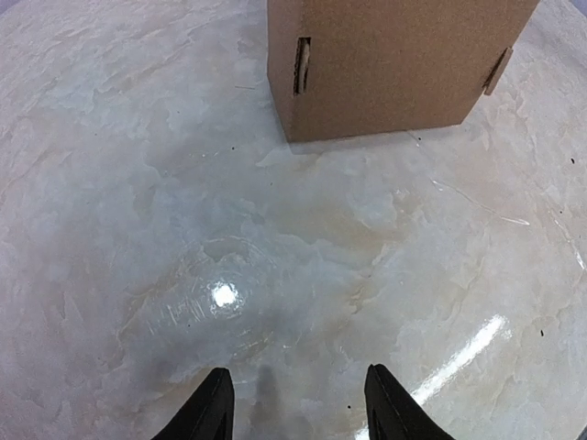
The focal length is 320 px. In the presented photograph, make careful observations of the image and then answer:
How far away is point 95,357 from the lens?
135 mm

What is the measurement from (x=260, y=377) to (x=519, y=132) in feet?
0.757

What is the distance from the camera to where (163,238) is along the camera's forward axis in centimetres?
15.8

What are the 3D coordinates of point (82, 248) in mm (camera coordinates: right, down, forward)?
(-118, 16, 154)

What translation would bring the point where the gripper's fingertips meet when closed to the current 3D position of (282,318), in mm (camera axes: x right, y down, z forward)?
(-7, -5, 53)

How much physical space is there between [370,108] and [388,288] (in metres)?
0.090

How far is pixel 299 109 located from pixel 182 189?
0.075m

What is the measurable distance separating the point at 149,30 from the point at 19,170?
0.146 m

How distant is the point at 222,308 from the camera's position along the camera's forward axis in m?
0.147

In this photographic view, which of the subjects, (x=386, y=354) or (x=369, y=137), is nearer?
(x=386, y=354)

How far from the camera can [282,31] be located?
0.126 m

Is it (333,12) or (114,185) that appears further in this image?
(114,185)

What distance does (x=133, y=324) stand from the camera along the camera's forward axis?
0.143 metres

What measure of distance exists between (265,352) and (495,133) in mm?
199

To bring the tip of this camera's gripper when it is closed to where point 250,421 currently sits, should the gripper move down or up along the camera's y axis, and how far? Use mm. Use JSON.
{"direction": "down", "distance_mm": 43}

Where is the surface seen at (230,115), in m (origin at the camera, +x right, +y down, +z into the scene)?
(-0.038, -0.062, 0.183)

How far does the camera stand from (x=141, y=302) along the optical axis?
0.146 meters

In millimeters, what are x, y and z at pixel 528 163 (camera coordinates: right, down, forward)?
(162, -39, 181)

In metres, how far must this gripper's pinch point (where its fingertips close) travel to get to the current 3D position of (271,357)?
0.050

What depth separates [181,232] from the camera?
0.522 ft

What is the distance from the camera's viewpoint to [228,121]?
0.181 metres

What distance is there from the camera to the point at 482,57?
0.126 meters

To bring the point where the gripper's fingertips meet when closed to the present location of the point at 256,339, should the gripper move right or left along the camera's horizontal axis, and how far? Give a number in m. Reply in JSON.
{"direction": "left", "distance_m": 0.019}

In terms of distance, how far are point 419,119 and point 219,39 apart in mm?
150

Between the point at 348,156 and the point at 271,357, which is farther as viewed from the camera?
the point at 348,156
